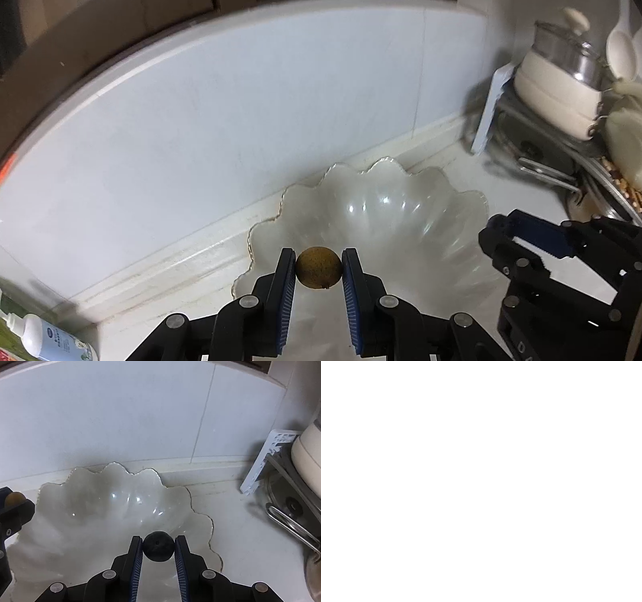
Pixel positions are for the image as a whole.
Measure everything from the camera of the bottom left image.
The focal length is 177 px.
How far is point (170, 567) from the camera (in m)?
0.237
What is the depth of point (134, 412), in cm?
23.8
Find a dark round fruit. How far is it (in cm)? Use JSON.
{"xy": [158, 546], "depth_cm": 11.3}
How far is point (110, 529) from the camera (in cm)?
27.8
